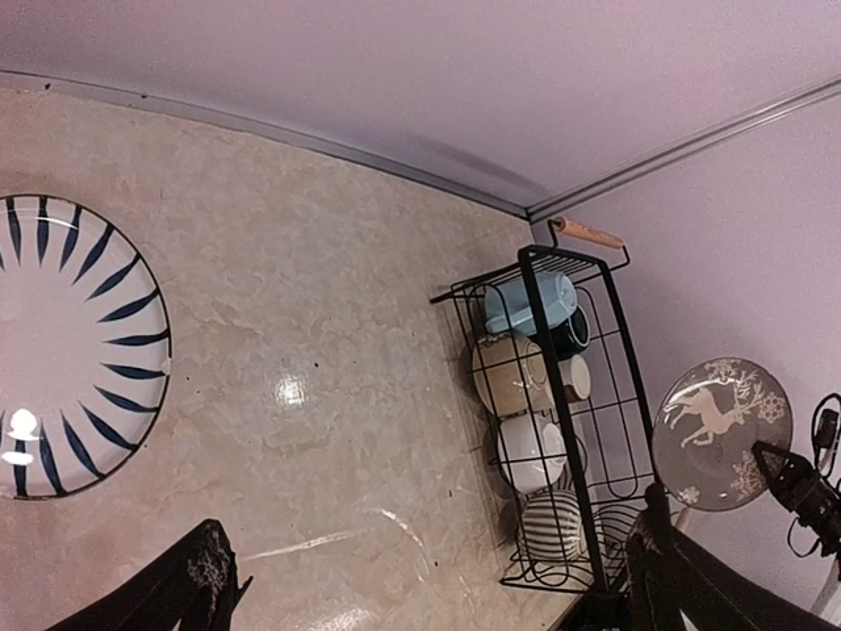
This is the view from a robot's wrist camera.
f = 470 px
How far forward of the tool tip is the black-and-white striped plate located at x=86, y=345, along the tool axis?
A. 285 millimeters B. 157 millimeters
B.
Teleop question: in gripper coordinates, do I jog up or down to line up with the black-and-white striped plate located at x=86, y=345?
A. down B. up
A.
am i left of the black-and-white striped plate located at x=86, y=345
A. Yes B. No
B.
